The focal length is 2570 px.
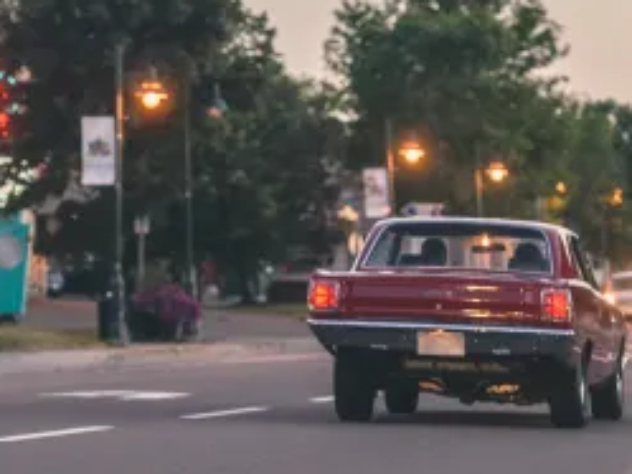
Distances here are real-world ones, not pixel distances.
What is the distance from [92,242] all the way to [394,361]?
121 ft

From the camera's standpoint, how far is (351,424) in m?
21.8

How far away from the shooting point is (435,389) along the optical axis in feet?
71.4

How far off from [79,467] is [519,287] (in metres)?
5.69

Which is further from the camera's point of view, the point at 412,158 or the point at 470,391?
the point at 412,158

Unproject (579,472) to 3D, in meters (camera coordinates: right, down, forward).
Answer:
(1.76, 1.57, 17.07)

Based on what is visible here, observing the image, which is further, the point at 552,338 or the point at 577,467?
the point at 552,338

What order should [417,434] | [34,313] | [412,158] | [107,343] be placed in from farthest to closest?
[412,158], [34,313], [107,343], [417,434]

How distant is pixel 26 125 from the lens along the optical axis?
175 ft

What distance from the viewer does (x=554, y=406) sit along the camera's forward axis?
71.2 feet

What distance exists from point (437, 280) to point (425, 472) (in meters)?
4.61

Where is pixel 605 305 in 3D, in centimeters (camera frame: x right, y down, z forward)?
(260, 62, 2308)

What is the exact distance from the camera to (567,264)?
869 inches

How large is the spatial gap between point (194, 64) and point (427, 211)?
22.1m

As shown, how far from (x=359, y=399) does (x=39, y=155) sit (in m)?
32.5

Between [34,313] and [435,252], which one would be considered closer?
[435,252]

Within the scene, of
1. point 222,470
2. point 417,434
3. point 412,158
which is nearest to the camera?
point 222,470

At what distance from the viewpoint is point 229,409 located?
2410 cm

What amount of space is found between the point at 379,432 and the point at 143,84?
30349 millimetres

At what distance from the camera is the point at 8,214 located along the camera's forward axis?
5572cm

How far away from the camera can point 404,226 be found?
22.4 metres

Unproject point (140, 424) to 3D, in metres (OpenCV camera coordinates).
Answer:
(-1.44, 1.54, 21.09)

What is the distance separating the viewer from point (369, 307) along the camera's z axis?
21291 millimetres
